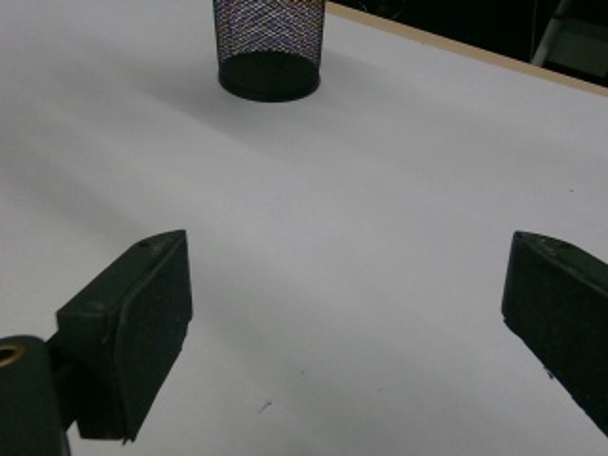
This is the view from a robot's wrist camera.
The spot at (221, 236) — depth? Looks like 21.1 centimetres.
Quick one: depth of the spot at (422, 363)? About 16.7 centimetres from the camera.
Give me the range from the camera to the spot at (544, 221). It's 23.4 centimetres away.
